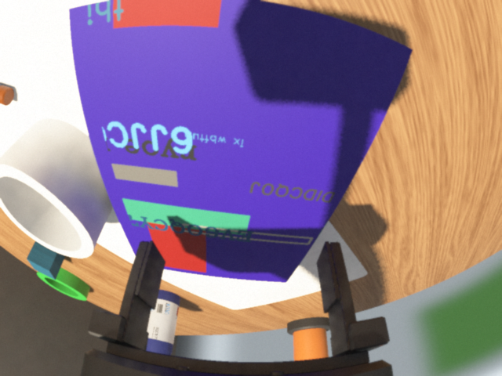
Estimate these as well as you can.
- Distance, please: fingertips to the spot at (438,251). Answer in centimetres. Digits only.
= 26.3
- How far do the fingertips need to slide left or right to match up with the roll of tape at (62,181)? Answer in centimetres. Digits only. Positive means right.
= -9.5
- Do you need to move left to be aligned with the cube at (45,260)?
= Yes
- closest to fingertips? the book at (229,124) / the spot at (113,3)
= book at (229,124)
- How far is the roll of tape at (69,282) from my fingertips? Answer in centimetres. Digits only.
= 36.9
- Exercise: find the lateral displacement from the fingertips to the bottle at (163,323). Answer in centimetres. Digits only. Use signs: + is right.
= -11.0
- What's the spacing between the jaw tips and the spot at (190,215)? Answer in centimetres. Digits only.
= 3.7
